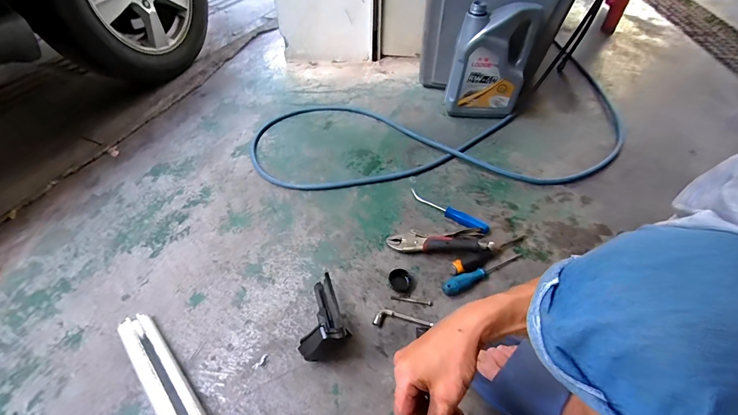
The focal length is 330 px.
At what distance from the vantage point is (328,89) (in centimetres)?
117.8

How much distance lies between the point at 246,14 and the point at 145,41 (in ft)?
2.473

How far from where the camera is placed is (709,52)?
1.289 metres

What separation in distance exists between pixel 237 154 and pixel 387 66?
2.108ft

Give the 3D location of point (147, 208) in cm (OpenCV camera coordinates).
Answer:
(-58.5, 0.1, 87.8)

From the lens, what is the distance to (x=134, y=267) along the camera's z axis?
2.443ft

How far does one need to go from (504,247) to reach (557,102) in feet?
2.055

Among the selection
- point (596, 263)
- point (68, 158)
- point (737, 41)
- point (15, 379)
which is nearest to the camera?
point (596, 263)

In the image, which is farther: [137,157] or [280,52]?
[280,52]

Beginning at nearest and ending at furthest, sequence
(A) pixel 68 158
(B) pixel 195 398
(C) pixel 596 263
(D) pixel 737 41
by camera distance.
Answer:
(C) pixel 596 263
(B) pixel 195 398
(A) pixel 68 158
(D) pixel 737 41

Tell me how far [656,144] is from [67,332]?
146.0 cm

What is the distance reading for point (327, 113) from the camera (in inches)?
42.35

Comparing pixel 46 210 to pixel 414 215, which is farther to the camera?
pixel 46 210

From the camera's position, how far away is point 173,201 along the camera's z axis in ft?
2.891

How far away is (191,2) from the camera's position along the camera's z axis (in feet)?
4.465

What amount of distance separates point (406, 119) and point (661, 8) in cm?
144.9

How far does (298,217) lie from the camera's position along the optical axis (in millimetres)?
792

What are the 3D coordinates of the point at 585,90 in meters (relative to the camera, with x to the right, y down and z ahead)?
(0.734, -0.398, 1.118)

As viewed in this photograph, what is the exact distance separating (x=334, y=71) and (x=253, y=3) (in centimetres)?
110.2

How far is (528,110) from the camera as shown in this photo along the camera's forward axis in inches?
40.07

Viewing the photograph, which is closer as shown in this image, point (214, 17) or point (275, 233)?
point (275, 233)

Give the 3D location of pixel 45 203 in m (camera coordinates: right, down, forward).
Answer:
(-0.924, -0.013, 0.947)

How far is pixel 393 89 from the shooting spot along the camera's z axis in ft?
3.759
